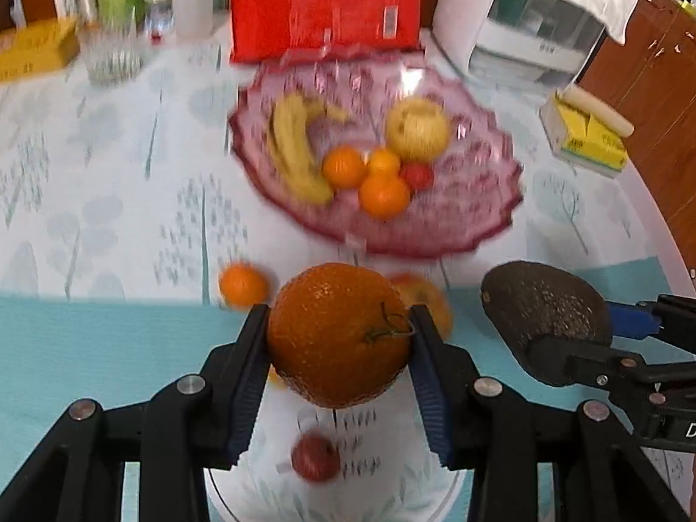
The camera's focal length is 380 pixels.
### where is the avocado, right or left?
right

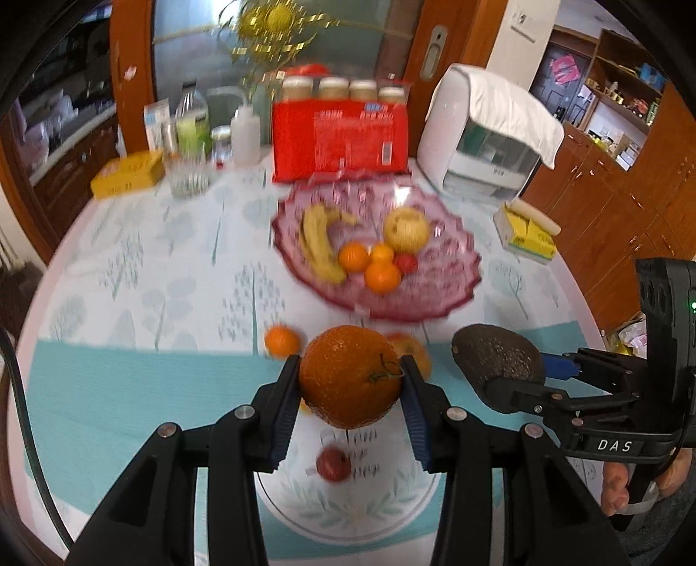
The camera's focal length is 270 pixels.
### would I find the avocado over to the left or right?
right

